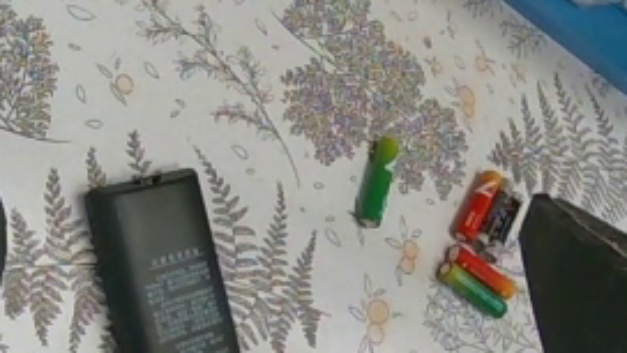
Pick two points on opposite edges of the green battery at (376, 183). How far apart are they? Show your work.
Actual span ≈ 4.4 cm
Opposite edges: (365, 227), (388, 137)
Span in pixels = √((388 − 365)² + (227 − 137)²) = 93 px
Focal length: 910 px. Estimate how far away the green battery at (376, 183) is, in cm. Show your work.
Distance from the camera = focal length × actual span ÷ span in pixels = 910 × 4.4 ÷ 93 = 43.1 cm
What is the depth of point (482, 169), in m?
0.473
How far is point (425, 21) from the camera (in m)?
0.469
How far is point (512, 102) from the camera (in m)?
0.500
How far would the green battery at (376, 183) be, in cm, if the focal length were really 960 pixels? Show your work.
Distance from the camera = focal length × actual span ÷ span in pixels = 960 × 4.4 ÷ 93 = 45.4 cm
